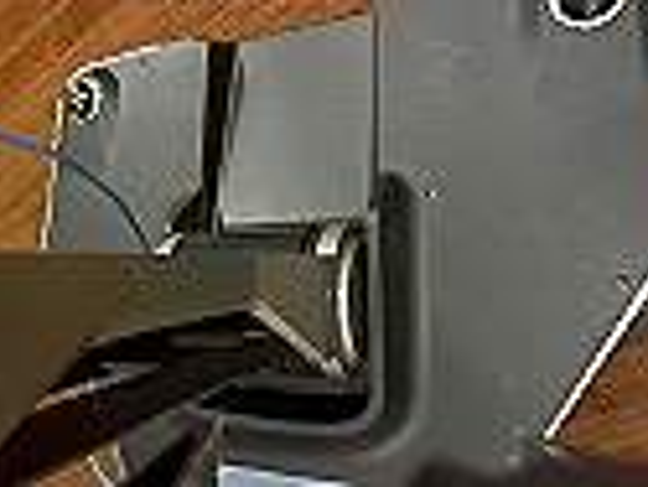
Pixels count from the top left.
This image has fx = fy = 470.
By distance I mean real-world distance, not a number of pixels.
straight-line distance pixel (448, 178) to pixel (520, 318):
123 mm
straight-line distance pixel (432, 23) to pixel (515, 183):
164 mm
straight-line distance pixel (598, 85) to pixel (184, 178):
388 mm
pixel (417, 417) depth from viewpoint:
362 mm
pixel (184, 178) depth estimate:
500 mm
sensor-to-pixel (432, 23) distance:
419 mm
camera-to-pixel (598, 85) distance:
369 mm
